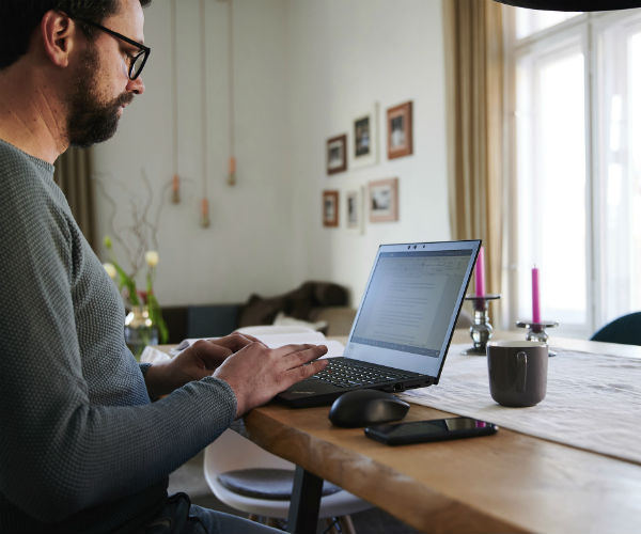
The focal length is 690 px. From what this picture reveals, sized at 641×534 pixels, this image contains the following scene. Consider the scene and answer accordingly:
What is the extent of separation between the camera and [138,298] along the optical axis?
331cm

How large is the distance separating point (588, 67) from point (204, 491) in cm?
266

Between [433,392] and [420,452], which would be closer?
[420,452]

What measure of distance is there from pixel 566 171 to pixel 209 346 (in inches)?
107

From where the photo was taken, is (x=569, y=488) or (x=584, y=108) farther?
(x=584, y=108)

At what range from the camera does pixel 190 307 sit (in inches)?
208

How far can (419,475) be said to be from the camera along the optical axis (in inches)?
26.3

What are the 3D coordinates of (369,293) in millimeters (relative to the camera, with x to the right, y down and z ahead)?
(96, 52, 1357)

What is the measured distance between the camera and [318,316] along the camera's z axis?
4801 millimetres

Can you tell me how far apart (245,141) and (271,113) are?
36cm

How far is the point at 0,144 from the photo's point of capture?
2.69 ft

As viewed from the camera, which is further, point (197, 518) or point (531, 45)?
point (531, 45)

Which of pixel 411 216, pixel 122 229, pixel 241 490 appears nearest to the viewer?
pixel 241 490

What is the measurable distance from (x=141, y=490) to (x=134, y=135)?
15.8 feet

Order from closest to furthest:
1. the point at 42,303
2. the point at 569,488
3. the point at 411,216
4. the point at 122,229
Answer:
the point at 569,488 < the point at 42,303 < the point at 411,216 < the point at 122,229

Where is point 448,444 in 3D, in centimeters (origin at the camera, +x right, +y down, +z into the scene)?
(15, 20, 79)

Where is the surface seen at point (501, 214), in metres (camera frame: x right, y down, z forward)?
(0.96, -0.28, 3.64)

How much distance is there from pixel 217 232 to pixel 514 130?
2.79 meters

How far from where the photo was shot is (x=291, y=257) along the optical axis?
600 centimetres

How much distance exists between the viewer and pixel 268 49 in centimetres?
587

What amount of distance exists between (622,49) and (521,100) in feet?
2.01

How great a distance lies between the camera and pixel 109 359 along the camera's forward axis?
36.1 inches

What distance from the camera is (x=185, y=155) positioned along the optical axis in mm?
5566
